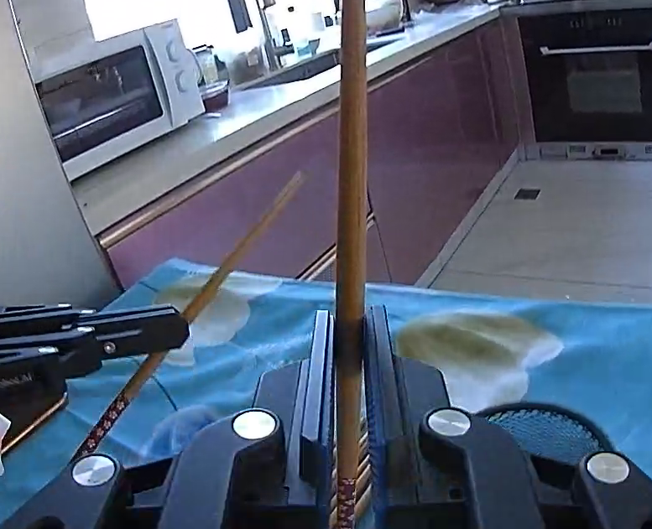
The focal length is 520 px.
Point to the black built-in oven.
[602, 73]
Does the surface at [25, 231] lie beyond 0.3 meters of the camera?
yes
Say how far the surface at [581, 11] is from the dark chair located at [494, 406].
not in frame
